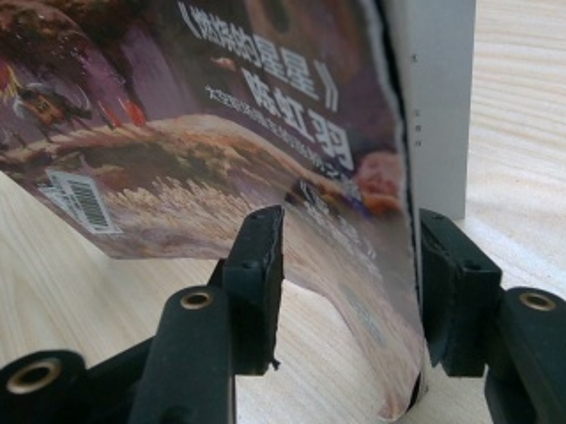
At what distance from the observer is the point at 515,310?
2.48 inches

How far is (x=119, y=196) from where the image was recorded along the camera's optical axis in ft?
0.55

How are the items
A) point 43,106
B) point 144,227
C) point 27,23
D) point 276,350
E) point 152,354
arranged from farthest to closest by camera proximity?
point 144,227
point 276,350
point 43,106
point 27,23
point 152,354

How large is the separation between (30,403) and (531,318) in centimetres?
7.5

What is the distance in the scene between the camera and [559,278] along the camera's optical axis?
136 millimetres

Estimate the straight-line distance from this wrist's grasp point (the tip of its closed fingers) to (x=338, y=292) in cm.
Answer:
2.5

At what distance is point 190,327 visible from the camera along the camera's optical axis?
63 millimetres

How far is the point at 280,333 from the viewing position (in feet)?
0.52

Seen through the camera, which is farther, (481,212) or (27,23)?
(481,212)

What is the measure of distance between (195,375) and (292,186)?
1.84 inches

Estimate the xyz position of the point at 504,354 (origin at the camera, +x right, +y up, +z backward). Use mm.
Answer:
(39, -25, -64)

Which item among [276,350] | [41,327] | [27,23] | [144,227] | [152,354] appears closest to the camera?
[152,354]

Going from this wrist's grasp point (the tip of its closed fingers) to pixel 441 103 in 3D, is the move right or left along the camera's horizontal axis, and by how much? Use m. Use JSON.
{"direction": "right", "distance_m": 0.035}

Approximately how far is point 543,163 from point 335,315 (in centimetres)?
11.8

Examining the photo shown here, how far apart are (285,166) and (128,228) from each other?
0.414 ft

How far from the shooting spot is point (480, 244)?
0.506 feet

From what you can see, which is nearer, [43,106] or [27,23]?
[27,23]

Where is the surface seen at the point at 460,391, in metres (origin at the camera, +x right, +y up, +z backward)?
(0.060, -0.061, -0.125)

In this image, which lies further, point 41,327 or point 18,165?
point 41,327

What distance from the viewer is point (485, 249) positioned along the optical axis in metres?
0.15

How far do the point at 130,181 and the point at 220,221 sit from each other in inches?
1.55

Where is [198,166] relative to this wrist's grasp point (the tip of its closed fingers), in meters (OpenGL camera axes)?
(-0.044, 0.021, -0.017)

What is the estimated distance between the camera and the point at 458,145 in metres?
0.13

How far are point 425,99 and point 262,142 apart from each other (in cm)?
6.4

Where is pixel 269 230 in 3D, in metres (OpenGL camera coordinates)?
(-0.003, -0.004, -0.086)

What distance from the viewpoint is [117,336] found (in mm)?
184

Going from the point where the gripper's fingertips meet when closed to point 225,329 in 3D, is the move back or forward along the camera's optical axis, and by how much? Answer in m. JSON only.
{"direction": "back", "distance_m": 0.049}
